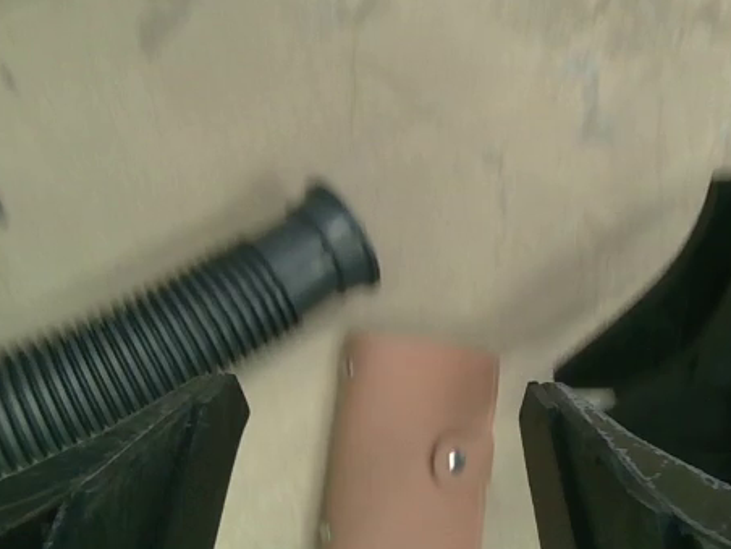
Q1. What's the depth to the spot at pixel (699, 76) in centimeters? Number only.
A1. 44.3

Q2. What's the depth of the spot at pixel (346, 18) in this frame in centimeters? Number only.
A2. 34.7

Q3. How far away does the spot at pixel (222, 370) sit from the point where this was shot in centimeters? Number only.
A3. 27.3

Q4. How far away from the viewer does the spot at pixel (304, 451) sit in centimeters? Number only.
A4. 32.0

